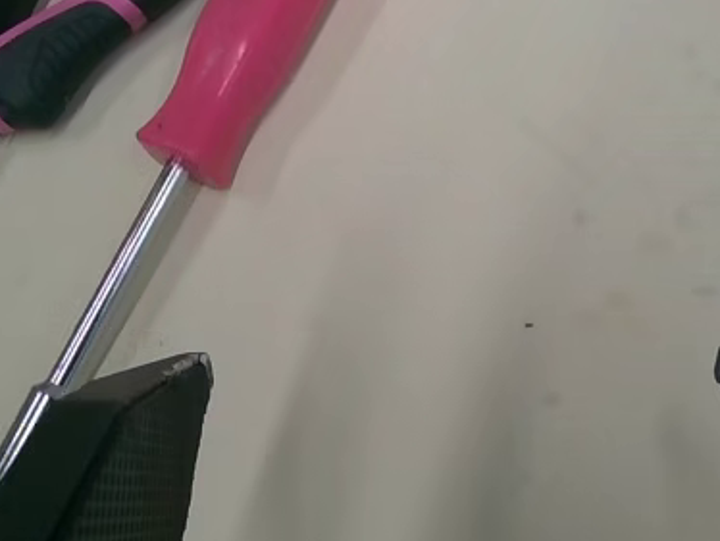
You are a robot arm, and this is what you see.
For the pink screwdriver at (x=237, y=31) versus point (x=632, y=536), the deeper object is the pink screwdriver at (x=237, y=31).
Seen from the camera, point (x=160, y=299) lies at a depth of 15.9 cm.
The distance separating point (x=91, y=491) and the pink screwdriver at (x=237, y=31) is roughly 11.8 cm.
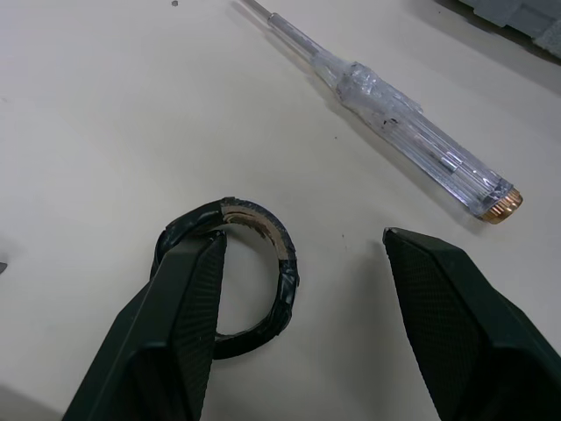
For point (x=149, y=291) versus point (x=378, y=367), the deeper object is point (x=378, y=367).
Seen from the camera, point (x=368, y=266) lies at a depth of 10.2 cm.
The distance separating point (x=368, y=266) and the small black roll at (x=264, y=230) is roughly 3.3 cm.
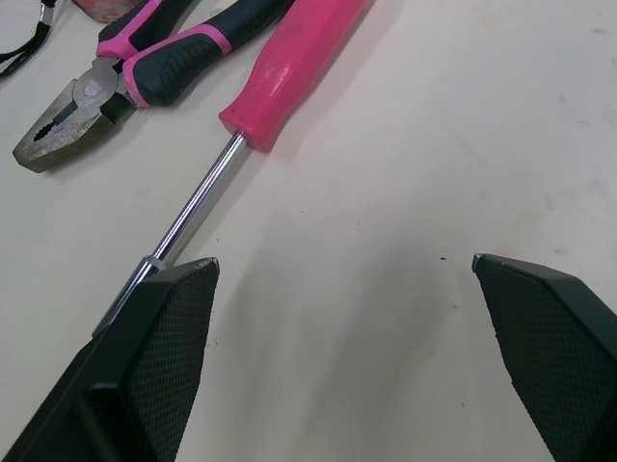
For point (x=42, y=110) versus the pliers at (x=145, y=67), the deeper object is point (x=42, y=110).
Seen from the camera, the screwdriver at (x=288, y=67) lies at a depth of 12.8 cm.
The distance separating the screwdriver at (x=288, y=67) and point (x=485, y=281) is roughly 9.2 cm.
